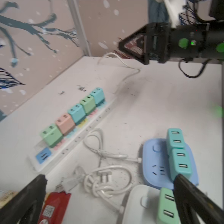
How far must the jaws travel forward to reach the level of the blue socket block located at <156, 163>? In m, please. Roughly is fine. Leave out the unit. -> 0.12
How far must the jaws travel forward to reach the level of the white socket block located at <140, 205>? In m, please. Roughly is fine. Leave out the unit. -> 0.07
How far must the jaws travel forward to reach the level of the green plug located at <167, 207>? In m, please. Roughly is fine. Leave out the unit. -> 0.04
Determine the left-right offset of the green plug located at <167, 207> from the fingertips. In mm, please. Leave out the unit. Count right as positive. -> 82
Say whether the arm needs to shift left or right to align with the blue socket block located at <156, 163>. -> right
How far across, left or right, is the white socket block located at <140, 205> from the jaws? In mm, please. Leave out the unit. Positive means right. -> 57
